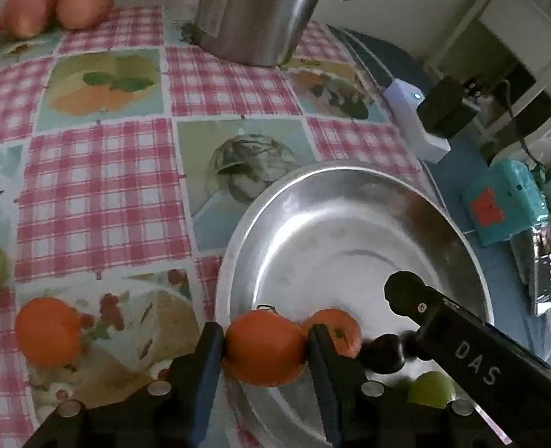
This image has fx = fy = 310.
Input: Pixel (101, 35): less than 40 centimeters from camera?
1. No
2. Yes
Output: 2. Yes
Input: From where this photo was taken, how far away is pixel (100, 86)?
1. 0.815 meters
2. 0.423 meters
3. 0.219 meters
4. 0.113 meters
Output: 3. 0.219 meters
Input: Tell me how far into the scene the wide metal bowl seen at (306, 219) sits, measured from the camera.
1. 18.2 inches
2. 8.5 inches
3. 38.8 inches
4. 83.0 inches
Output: 2. 8.5 inches
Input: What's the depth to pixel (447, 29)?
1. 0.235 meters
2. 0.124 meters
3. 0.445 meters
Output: 3. 0.445 meters
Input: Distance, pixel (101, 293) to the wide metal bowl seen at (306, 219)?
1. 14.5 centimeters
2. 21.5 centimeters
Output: 1. 14.5 centimeters
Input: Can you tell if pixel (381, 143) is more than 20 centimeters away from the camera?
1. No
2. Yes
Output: 2. Yes
